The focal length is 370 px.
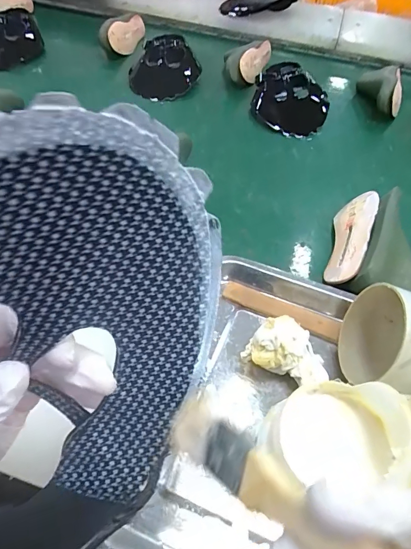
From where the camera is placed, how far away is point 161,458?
192 millimetres

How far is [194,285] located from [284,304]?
23.6 centimetres

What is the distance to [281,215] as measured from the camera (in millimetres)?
563

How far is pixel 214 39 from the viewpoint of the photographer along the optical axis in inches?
38.34

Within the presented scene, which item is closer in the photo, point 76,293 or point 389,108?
point 76,293

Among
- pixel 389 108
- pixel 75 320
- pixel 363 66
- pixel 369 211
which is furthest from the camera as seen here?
pixel 363 66

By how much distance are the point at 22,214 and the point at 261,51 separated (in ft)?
2.806

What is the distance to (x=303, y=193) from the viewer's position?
1.950 ft

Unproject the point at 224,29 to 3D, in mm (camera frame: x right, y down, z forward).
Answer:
(49, -622, 948)

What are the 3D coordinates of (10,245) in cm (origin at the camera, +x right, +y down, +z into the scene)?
(-6.9, -1.0, 13.2)

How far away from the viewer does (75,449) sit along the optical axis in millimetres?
196

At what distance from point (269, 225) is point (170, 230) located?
16.07 inches

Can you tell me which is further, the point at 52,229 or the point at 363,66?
the point at 363,66

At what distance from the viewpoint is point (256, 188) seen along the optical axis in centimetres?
58.8

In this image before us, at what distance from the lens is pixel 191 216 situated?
0.159 meters

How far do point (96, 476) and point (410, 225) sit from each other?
546 mm

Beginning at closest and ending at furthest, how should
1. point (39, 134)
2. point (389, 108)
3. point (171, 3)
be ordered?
point (39, 134), point (389, 108), point (171, 3)

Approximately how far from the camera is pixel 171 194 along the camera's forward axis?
0.150 metres

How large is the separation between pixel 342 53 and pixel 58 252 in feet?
3.275

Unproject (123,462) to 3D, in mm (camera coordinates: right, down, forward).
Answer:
(-43, 99, 196)

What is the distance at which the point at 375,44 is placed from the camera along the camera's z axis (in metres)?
0.911

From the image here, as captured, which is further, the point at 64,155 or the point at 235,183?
the point at 235,183

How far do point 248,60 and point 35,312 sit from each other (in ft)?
2.567
